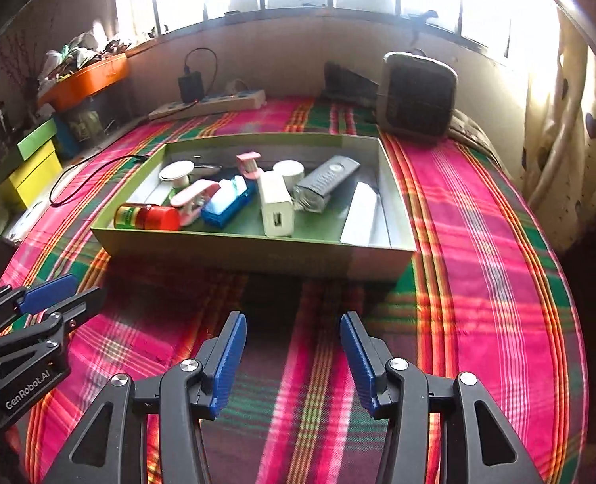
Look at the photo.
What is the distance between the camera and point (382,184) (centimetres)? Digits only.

20.9

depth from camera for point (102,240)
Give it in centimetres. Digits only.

15.4

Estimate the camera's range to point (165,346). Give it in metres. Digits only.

0.124

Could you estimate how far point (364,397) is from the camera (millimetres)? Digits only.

70

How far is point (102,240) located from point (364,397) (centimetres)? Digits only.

21.0

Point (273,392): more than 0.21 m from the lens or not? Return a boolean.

False

